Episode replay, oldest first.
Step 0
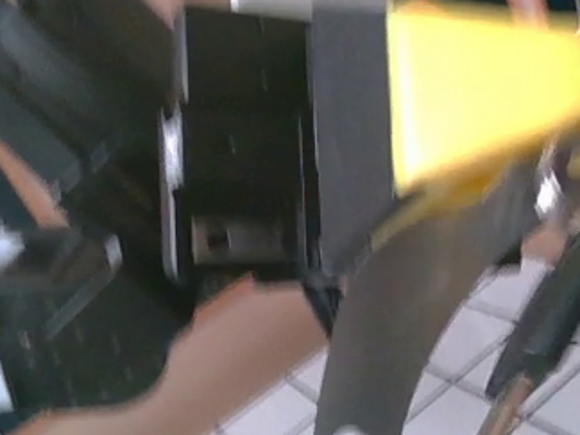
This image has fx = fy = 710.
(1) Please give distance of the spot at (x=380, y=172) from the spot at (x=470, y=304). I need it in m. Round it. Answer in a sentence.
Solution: A string stretched from the spot at (x=380, y=172) to the spot at (x=470, y=304) would measure 0.69 meters.
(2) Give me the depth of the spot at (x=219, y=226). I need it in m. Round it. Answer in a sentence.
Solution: The spot at (x=219, y=226) has a depth from the camera of 0.18 meters.
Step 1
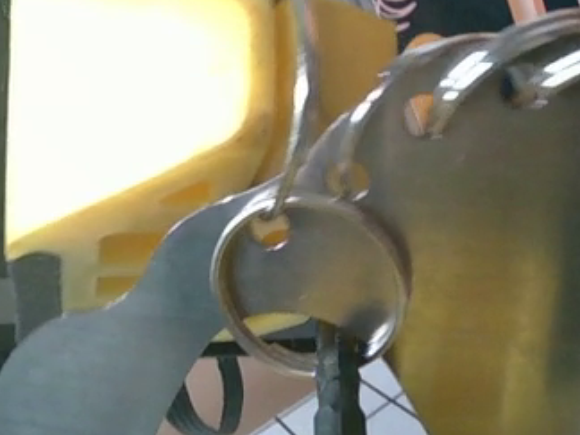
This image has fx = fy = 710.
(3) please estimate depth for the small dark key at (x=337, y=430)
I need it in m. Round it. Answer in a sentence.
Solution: The depth of the small dark key at (x=337, y=430) is 0.07 meters.
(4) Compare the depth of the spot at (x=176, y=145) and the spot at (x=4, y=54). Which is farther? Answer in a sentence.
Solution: Depth comparison of the spot at (x=176, y=145) and the spot at (x=4, y=54): the farther is the spot at (x=4, y=54).
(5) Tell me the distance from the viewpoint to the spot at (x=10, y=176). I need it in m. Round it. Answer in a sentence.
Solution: The distance from the camera to the spot at (x=10, y=176) is 0.08 meters.
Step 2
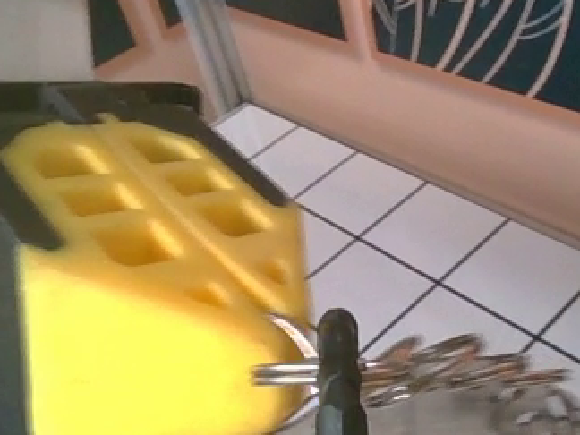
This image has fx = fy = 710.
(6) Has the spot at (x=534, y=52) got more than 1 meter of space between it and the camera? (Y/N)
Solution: N
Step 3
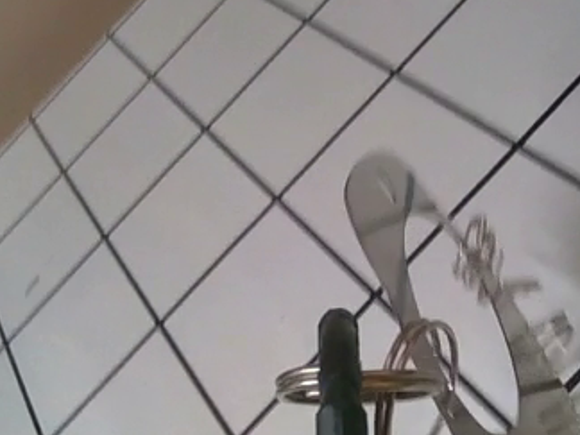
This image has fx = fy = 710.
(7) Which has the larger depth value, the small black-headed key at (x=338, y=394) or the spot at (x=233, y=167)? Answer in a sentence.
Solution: Of the small black-headed key at (x=338, y=394) and the spot at (x=233, y=167), the camera is farther from the spot at (x=233, y=167).
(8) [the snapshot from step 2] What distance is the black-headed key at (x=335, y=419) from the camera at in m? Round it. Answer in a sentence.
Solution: The black-headed key at (x=335, y=419) appears at a camera distance of 0.07 meters.
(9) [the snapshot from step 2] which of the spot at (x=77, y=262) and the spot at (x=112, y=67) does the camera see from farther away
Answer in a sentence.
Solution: Of the pair the spot at (x=77, y=262) and the spot at (x=112, y=67), the one farther out is the spot at (x=112, y=67).
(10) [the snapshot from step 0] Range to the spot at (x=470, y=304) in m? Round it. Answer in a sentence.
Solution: The range from the camera to the spot at (x=470, y=304) is 0.79 meters.
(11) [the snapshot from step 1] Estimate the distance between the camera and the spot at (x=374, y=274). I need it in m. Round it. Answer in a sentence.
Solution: The depth of the spot at (x=374, y=274) is 0.08 meters.
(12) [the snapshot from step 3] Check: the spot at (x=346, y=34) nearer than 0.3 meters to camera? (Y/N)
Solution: N
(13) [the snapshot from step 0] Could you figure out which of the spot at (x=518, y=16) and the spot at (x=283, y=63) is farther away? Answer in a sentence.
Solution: Between the spot at (x=518, y=16) and the spot at (x=283, y=63), the object deeper in the scene is the spot at (x=518, y=16).
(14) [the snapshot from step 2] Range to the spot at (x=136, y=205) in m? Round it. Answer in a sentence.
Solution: The distance from the camera to the spot at (x=136, y=205) is 0.11 meters.
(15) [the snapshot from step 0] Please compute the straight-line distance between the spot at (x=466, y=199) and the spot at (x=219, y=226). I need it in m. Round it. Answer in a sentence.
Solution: distance from the spot at (x=466, y=199) to the spot at (x=219, y=226) is roughly 0.07 meters
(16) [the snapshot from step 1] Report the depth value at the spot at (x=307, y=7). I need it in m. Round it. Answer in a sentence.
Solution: Seen from the camera, the spot at (x=307, y=7) lies at a depth of 0.07 meters.
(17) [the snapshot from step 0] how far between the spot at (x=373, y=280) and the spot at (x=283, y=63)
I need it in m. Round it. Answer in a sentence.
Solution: The segment joining the spot at (x=373, y=280) and the spot at (x=283, y=63) has a length of 0.06 meters.
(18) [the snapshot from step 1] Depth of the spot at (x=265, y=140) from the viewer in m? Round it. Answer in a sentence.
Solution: The distance from the camera to the spot at (x=265, y=140) comes out to 0.07 meters.
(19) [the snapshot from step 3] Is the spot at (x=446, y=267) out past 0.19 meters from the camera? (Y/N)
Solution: Y
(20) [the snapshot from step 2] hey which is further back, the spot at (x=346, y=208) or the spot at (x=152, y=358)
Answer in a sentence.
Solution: From the camera's viewpoint, the farther of the spot at (x=346, y=208) and the spot at (x=152, y=358) is the spot at (x=346, y=208).
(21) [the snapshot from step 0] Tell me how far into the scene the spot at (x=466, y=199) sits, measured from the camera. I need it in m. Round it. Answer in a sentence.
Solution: The camera sees the spot at (x=466, y=199) at a depth of 0.14 meters.
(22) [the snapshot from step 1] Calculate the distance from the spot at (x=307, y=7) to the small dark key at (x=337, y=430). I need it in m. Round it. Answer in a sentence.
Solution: The actual distance between the spot at (x=307, y=7) and the small dark key at (x=337, y=430) is close to 0.04 meters.
